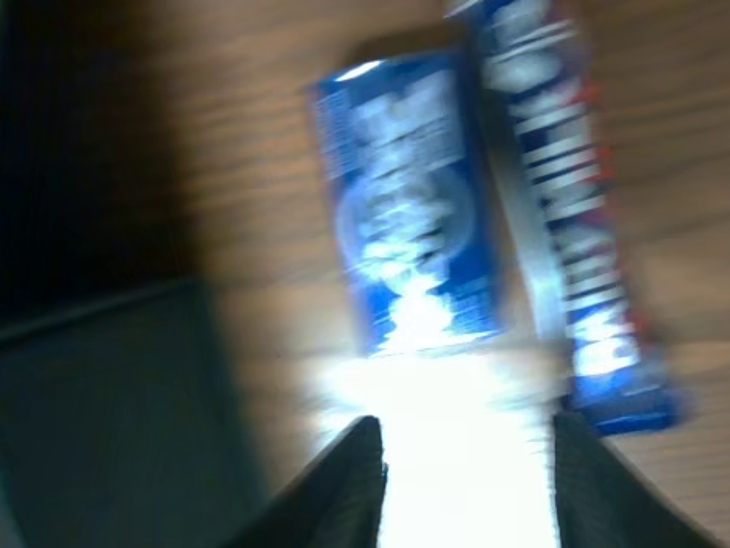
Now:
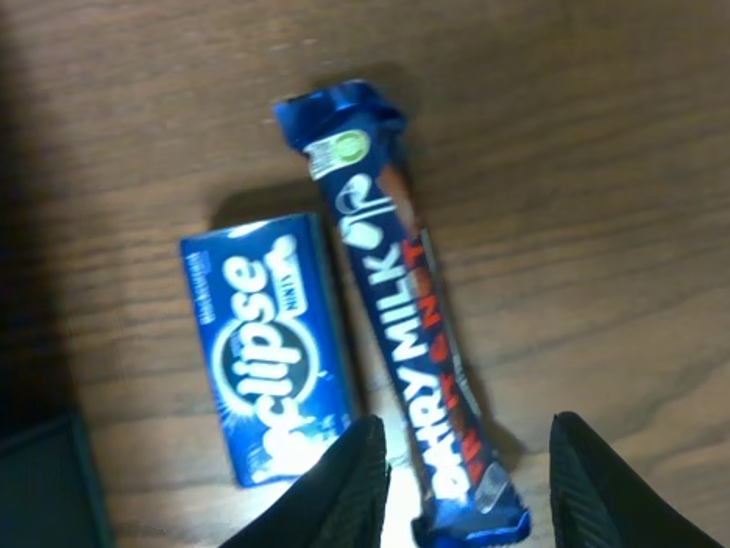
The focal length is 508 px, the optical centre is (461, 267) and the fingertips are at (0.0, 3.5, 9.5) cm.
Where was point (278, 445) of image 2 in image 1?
[406, 313]
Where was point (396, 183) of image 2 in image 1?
[576, 6]
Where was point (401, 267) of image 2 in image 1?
[577, 106]
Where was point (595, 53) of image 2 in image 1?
out of view
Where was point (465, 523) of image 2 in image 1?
[610, 404]
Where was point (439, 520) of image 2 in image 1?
[579, 400]
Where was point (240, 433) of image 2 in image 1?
[366, 300]
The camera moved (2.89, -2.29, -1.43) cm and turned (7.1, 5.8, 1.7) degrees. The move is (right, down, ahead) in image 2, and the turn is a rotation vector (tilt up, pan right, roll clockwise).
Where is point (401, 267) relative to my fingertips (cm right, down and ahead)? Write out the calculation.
Match in image 1: (577, 106)
Lens distortion: small
Without the rotation = (577, 106) rotated by (-7.1, -5.8, -1.7) degrees = (518, 173)
Shift in x = 518 - 401 = 117 px
Pixels from centre = 518 - 461 = 57 px
Depth = (focal length × move right - pixels from centre × move ahead) / shift = (508 × 2.89 - 57 × (-1.43)) / 117 = (1468.12 - (-81.51)) / 117 = 1549.63 / 117 = 13.2 cm
Right of the camera = (x - centre x) × depth / focal length = (401 - 461) × 13.2 / 508 = -1.6 cm
Down from the camera = (y - centre y) × depth / focal length = (267 - 267) × 13.2 / 508 = 0.0 cm
Offset = (right, down, depth) - fingertips = (-1.6, 0.0, 13.2) - (0.0, 3.5, 9.5) = (-1.6, -3.5, 3.7) cm
Is that point where the fingertips would close? no
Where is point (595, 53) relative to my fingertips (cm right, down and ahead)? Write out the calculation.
Match in image 1: out of view, so can't triangulate
Depth ≈ 16.7 cm
Right of the camera = (x - centre x) × depth / focal length = (595 - 461) × 16.7 / 508 = 4.4 cm
Down from the camera = (y - centre y) × depth / focal length = (53 - 267) × 16.7 / 508 = -7.0 cm
Offset = (right, down, depth) - fingertips = (4.4, -7.0, 16.7) - (0.0, 3.5, 9.5) = (4.4, -10.5, 7.2) cm
Is that point where the fingertips would close? no
